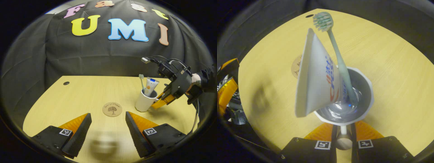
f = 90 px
From the viewpoint of this photo, the spot at pixel (x=404, y=45) is 0.206 meters away.
The distance from the camera to the spot at pixel (x=285, y=106) comes out to 0.231 meters.
In the real scene, the spot at pixel (x=409, y=108) and the coaster at (x=296, y=66) are separated by 0.365 meters, point to point.
